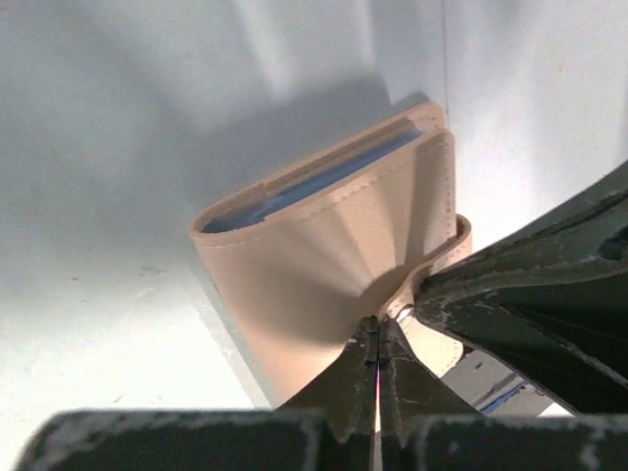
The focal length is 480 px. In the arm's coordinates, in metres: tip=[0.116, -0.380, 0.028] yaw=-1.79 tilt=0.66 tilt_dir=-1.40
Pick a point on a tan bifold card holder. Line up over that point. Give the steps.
Tan bifold card holder: pixel (323, 241)
Going straight down, the gripper lands at: (344, 297)
Error right in the image ≈ -0.014 m
Error up in the image ≈ 0.036 m
Image right, in the arm's axes = (cos(yaw), sin(yaw)) = (cos(-1.79), sin(-1.79)) = (-0.217, -0.976)
Image up, in the arm's axes = (-sin(yaw), cos(yaw)) = (0.976, -0.217)
Move = error right × image right + error up × image up = -0.014 × (-0.217, -0.976) + 0.036 × (0.976, -0.217) = (0.038, 0.006) m
Target = tip + move = (0.116, -0.380) + (0.038, 0.006) = (0.154, -0.374) m
Length of the move = √(0.038² + 0.006²) = 0.038 m
Lined up before the move (within 0.02 m)? 0.038 ≥ 0.02, so no
